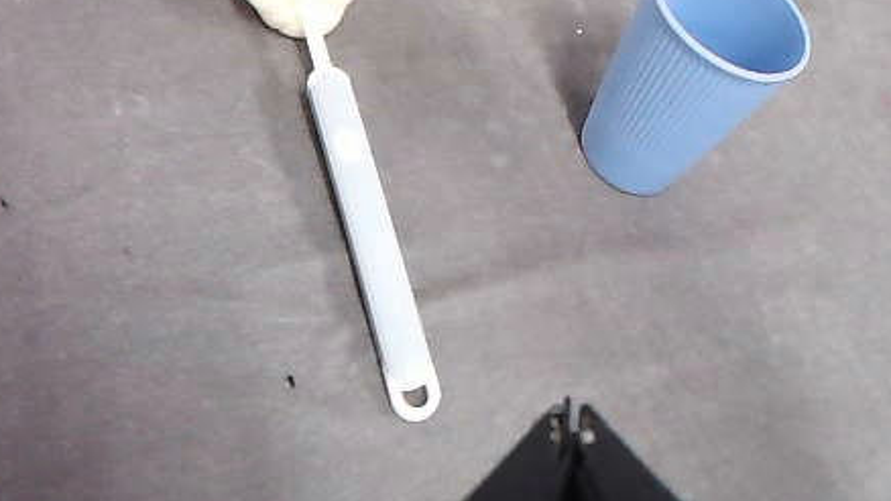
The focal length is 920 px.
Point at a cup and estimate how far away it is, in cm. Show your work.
Location: (696, 70)
Endpoints: (633, 17), (731, 129)
Size in the image = √((731 − 633)² + (129 − 17)²) = 149 px
Actual size ≈ 6.8 cm
Depth = focal length × actual size / size in the image = 920 × 6.8 / 149 = 42.0 cm
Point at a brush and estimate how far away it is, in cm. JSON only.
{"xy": [342, 149], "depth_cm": 39.5}
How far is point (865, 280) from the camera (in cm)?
52.1
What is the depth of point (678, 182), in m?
0.502
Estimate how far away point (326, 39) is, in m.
0.454
